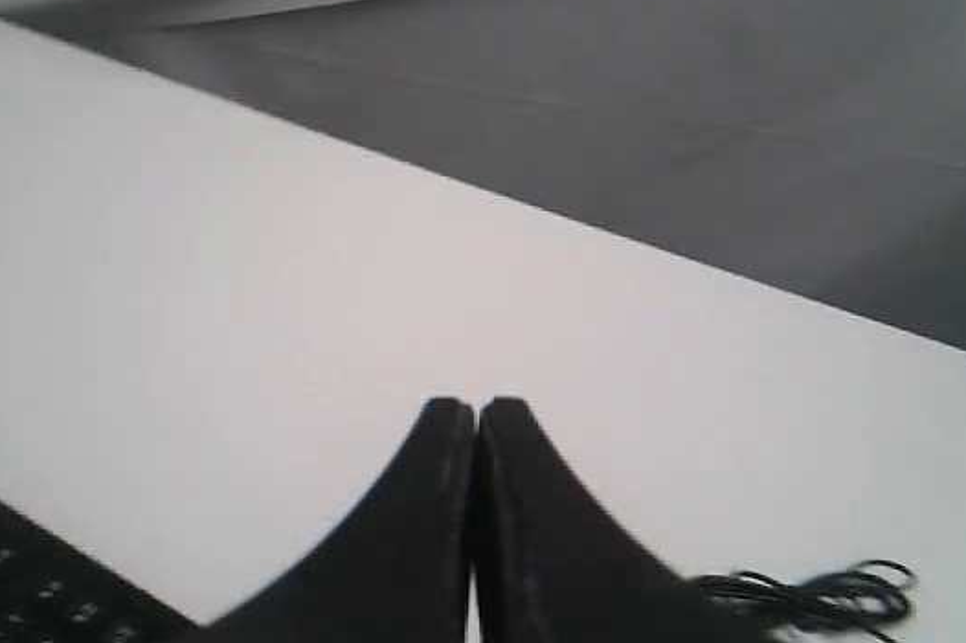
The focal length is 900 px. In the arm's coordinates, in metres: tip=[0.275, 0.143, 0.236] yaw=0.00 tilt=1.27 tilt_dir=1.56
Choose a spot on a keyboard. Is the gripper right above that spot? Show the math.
Keyboard: at (6, 625)
Where the gripper would land: below the picture
Gap right in the picture: about -0.159 m
Gap up in the picture: about 0.118 m
Picture right, in the arm's axes = (cos(yaw), sin(yaw)) = (cos(0.00), sin(0.00)) = (1.000, 0.000)
Picture up, in the arm's axes = (-sin(yaw), cos(yaw)) = (0.000, 1.000)
Move = gap right * picture right + gap up * picture up = -0.159 * (1.000, 0.000) + 0.118 * (0.000, 1.000) = (-0.159, 0.118) m
Goal = tip + move = (0.275, 0.143) + (-0.159, 0.118) = (0.116, 0.261) m
Distance to move = sqrt((-0.159)^2 + 0.118^2) = 0.198 m
Lined up (within 0.02 m)? 0.198 >= 0.02, so no
